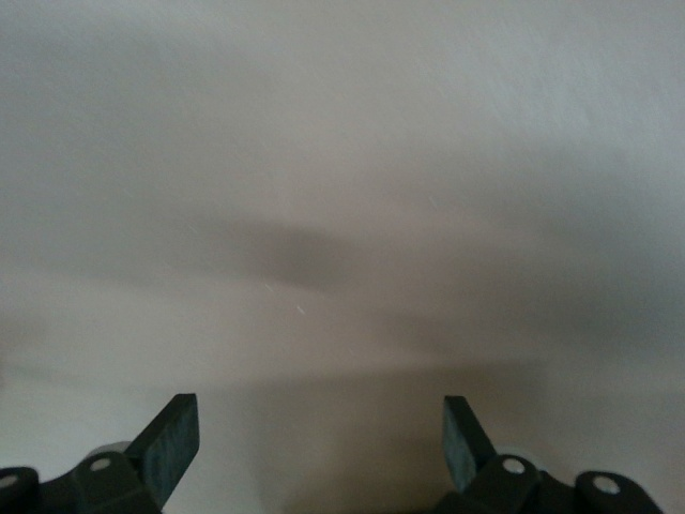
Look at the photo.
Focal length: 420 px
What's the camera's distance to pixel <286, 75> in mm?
approx. 219 mm
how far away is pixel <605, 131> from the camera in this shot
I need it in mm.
approx. 229 mm
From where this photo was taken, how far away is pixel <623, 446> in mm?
approx. 323 mm
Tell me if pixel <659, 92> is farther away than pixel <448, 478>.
nope
